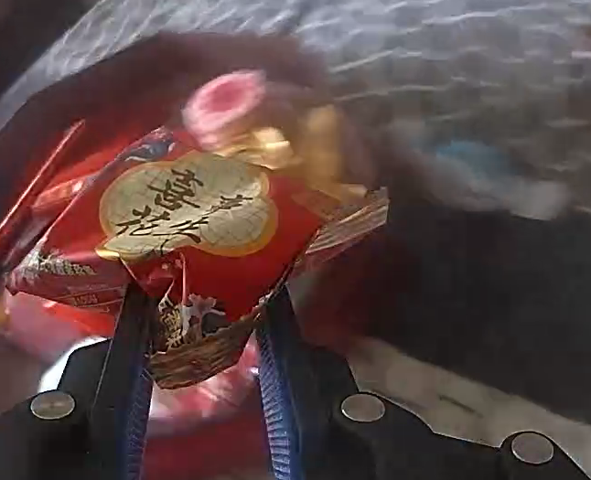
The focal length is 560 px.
Tell me how far into the scene the box at (5, 140) sits, measured from the camera. Round it.
34 centimeters
Work out which of pixel (110, 289) and pixel (96, 406) is closer to the camera.
pixel (96, 406)
I'd like the distance from the camera to pixel (225, 9). Round it.
46 centimeters
what's the real distance pixel (110, 289) to the box at (5, 140)
Round it.
27 centimeters
Pixel (170, 49) or pixel (55, 334): which one is farther away from the camera?
pixel (170, 49)
